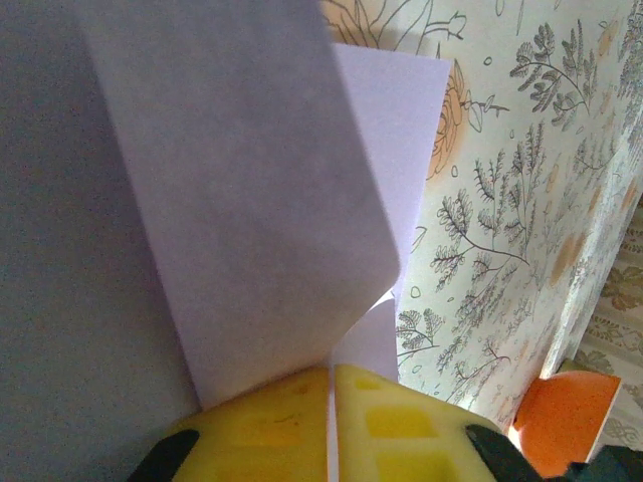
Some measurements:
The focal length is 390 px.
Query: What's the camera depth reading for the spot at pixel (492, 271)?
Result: 16.4 cm
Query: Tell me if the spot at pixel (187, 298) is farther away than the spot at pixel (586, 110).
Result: No
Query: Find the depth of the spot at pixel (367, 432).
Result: 6.3 cm
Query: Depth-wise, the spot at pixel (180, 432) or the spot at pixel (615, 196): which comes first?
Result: The spot at pixel (180, 432)
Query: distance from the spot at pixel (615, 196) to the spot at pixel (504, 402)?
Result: 21.2 cm
